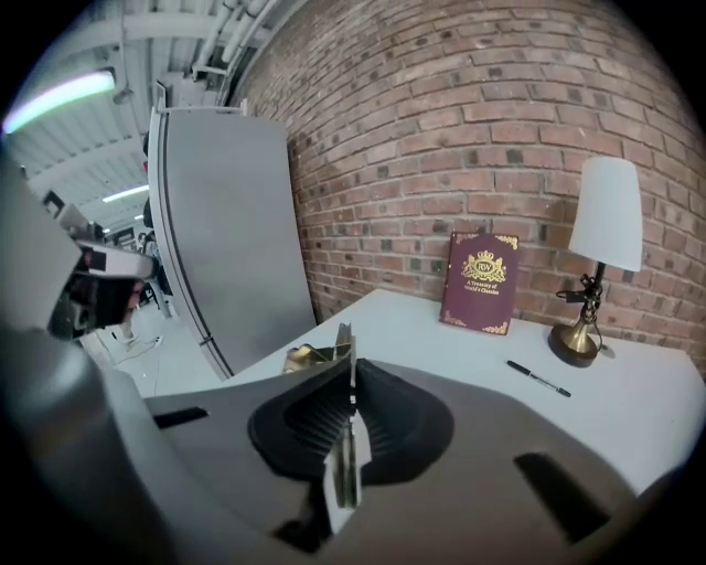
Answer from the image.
From this vantage point, how far off is the spot at pixel 362,300, in cm?
Answer:
56.1 centimeters
is the camera less than 60 centimeters away from the spot at pixel 493,341
Return a boolean.
Answer:
true
How far does the spot at pixel 302,319 lie from the point of view of this shot, in cm?
Answer:
83.1 centimeters
